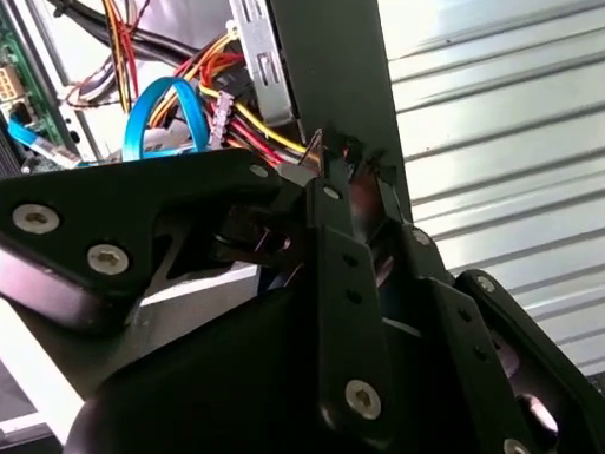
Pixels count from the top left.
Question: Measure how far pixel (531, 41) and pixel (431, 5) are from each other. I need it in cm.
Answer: They're about 8.5 centimetres apart.

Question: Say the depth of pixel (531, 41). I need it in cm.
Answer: I'd say 34.3 centimetres.

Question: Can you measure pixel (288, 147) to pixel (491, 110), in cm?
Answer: Straight line: 24.9 centimetres.

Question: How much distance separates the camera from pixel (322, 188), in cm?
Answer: It's 12.8 centimetres away.

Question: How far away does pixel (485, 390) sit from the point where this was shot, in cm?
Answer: 7.8 centimetres or so.

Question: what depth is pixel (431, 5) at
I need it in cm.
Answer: Looks like 32.4 centimetres.

